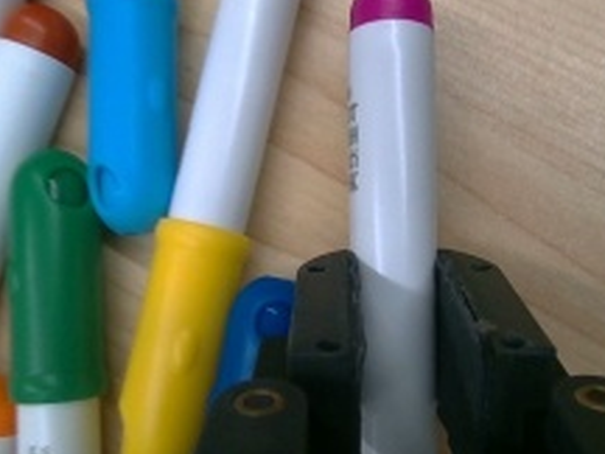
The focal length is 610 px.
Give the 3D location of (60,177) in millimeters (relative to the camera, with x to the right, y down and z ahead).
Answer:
(-45, -9, 116)

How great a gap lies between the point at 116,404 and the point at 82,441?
12 mm

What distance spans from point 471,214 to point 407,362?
1.64 inches

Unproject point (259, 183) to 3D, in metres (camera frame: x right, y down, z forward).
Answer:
(-0.008, -0.009, 0.123)

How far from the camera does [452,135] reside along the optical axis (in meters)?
0.118

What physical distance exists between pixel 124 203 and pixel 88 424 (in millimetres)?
41

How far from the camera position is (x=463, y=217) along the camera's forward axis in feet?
0.379

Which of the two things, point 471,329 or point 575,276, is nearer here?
point 471,329

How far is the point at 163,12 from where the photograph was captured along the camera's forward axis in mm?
117

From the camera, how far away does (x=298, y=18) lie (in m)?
0.126

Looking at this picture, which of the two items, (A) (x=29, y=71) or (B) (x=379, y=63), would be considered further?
(A) (x=29, y=71)

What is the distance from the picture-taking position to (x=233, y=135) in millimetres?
111

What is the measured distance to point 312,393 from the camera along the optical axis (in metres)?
0.070

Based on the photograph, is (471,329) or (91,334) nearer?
(471,329)

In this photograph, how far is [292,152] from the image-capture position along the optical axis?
0.123 metres

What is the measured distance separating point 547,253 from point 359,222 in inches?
1.78

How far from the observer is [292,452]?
0.194 feet

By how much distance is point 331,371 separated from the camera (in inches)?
2.72

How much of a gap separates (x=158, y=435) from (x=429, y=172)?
6.5 cm

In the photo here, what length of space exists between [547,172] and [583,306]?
0.026 meters

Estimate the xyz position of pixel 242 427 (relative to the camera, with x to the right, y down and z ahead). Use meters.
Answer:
(-0.006, 0.021, 0.063)
